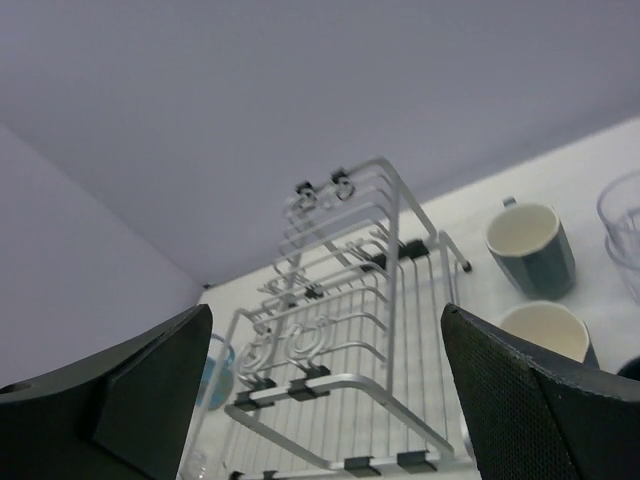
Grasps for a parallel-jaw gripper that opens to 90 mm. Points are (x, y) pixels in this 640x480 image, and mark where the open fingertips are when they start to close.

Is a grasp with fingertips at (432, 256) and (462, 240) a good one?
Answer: Yes

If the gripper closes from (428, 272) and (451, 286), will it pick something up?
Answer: No

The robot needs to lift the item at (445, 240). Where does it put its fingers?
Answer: [[428, 259], [466, 237]]

